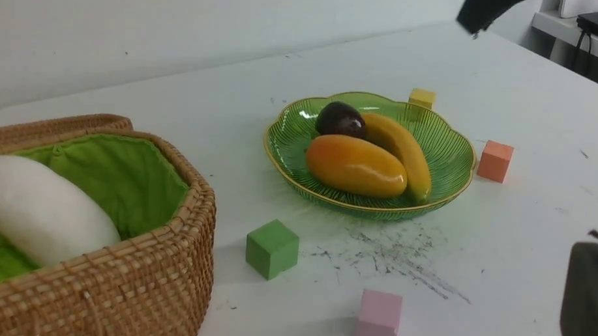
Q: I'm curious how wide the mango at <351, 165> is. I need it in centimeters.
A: Approx. 5.9cm.
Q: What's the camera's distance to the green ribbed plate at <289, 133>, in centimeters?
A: Approx. 73.2cm.
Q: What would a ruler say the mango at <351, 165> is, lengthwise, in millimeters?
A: Approx. 115mm.
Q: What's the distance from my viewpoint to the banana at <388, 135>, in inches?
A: Approx. 27.5in.
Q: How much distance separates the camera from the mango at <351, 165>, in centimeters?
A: Approx. 63.0cm.
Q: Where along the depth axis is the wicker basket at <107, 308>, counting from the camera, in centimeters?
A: Approx. 38.5cm.
